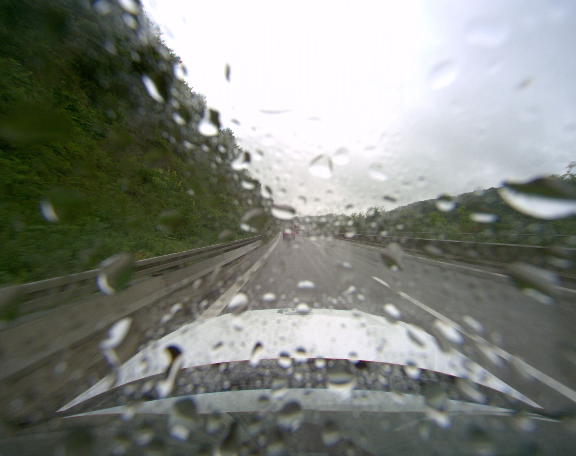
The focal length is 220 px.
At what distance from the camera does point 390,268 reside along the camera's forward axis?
8096 mm

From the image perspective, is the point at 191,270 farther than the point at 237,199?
No

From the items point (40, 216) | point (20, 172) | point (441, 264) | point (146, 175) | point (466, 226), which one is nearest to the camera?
point (40, 216)

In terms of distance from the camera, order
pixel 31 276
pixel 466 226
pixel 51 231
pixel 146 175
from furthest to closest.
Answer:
pixel 466 226
pixel 146 175
pixel 51 231
pixel 31 276

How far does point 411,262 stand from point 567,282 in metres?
4.26

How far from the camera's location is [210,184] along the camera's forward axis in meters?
24.8

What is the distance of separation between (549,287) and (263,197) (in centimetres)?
7310

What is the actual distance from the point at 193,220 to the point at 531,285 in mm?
13155

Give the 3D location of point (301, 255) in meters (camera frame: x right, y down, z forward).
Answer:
(0.50, 1.59, 12.04)

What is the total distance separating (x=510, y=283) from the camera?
5.82 metres

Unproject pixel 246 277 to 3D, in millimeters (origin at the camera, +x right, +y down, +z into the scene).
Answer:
(-1432, 1571, 6738)

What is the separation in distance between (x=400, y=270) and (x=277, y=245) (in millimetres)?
13097

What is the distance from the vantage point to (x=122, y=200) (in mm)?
7946

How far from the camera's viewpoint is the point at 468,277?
6.52m

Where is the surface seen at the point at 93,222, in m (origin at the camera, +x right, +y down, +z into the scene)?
(-5.92, -0.13, 6.41)

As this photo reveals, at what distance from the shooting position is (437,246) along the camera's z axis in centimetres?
1200

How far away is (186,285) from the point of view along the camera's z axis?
5462 millimetres

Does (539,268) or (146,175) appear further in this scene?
(146,175)

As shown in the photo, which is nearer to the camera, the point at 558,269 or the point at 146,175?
the point at 558,269

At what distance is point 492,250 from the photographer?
8.78 meters

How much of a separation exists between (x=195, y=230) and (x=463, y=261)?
13841mm

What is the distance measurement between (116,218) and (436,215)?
94.7 feet

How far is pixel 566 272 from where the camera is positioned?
6.44 meters
